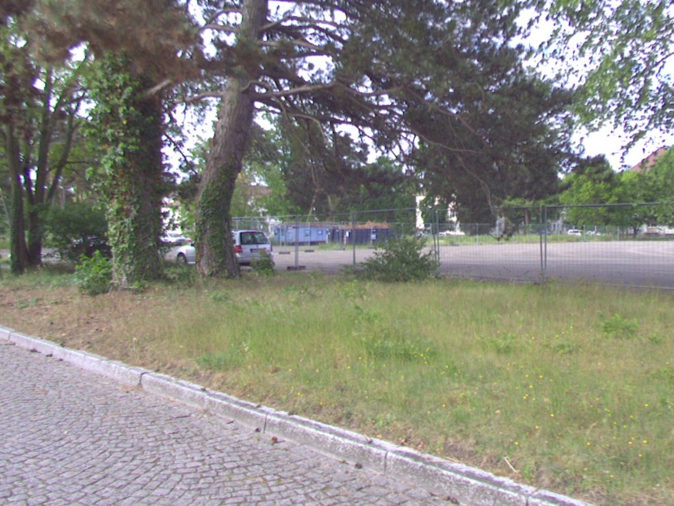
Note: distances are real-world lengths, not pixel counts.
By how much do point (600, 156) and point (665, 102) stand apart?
3266 millimetres

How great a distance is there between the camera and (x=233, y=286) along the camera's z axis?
12.5m

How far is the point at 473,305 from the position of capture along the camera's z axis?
7.73 m

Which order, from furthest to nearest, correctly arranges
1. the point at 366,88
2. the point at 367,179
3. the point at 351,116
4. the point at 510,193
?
the point at 351,116 > the point at 367,179 > the point at 510,193 > the point at 366,88

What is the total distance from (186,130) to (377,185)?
6.47 metres

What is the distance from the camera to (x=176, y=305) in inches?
391

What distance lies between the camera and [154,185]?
12088mm

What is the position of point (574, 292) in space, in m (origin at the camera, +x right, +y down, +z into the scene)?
(3.61, 0.59, 8.86)

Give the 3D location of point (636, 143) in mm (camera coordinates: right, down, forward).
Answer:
(4022, -1428, 7646)

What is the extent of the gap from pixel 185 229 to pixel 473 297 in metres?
14.4

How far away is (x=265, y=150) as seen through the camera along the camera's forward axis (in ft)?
68.8

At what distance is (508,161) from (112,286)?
7.86m

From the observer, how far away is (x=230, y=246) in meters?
13.9

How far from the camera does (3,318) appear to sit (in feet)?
33.9

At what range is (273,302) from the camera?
9387 millimetres

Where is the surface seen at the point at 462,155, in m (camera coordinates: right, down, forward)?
(2.67, -2.02, 12.54)

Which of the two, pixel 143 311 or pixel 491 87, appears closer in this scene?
pixel 143 311

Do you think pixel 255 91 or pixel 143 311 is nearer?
pixel 143 311

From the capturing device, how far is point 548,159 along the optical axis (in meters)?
11.4

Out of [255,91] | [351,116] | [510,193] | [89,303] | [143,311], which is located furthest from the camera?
[351,116]

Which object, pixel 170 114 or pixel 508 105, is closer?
pixel 508 105

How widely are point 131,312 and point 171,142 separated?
13.3ft

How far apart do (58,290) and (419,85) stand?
26.0 ft
